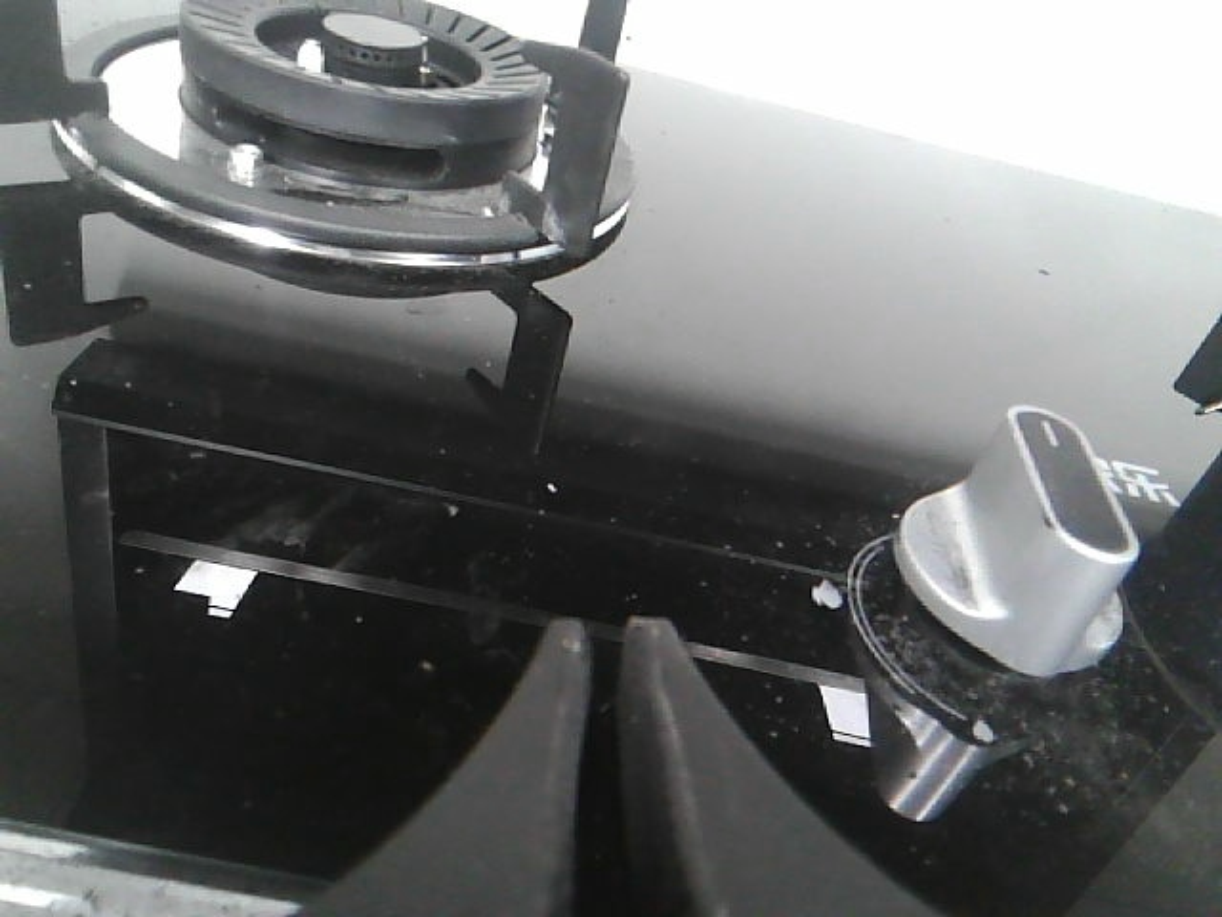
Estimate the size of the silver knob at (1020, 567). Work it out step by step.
Real span ≈ 3.8 cm
Edge pixels: (953, 633), (1103, 486)
Span in the image = √((1103 - 953)² + (633 - 486)²) = 210 px
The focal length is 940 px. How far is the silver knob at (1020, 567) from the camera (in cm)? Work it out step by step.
Distance from the camera = focal length × real span / span in the image = 940 × 3.8 / 210 = 17.0 cm
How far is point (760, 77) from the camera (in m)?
0.554
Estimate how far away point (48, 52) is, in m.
0.272
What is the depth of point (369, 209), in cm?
26.6
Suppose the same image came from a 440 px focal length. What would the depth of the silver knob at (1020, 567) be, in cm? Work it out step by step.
Distance from the camera = focal length × real span / span in the image = 440 × 3.8 / 210 = 8.0 cm
